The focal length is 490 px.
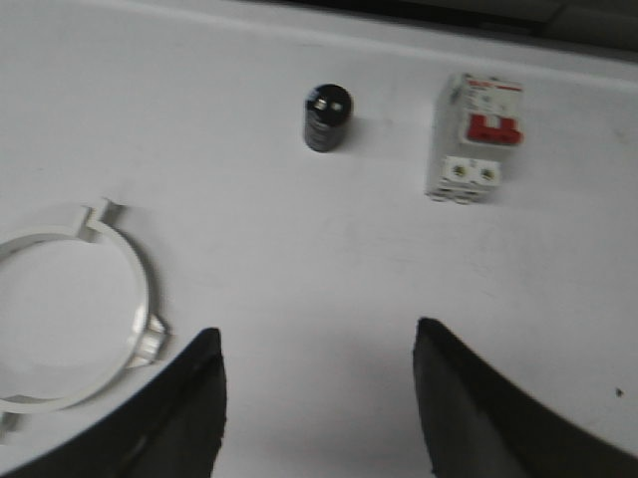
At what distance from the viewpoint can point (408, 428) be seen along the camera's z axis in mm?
314

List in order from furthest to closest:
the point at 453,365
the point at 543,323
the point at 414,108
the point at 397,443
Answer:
the point at 414,108 > the point at 543,323 > the point at 397,443 > the point at 453,365

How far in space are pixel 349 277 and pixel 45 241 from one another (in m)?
0.201

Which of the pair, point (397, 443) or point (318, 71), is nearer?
point (397, 443)

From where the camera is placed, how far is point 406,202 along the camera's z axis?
0.346 metres

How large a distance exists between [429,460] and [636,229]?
0.219 metres

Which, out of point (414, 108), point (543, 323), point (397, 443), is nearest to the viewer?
point (397, 443)

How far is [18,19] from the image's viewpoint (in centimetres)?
35.9

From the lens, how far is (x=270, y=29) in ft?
1.212

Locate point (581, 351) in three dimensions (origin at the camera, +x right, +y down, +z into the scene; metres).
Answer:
(0.178, 0.083, 0.332)

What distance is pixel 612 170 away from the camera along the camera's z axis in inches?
14.30

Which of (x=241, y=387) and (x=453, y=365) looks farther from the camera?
(x=241, y=387)

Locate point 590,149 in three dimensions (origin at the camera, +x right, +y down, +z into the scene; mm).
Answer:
(203, -57, 366)

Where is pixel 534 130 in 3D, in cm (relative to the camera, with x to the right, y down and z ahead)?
(16.2, -7.1, 36.5)

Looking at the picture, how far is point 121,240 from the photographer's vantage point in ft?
1.036

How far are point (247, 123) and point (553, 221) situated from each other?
0.229 meters

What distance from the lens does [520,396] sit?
3.14 inches

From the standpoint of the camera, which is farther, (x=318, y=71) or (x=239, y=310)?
(x=318, y=71)

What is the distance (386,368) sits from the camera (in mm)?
322

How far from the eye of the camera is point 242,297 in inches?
12.80

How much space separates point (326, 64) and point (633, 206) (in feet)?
0.807

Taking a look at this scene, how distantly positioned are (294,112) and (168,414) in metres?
0.301
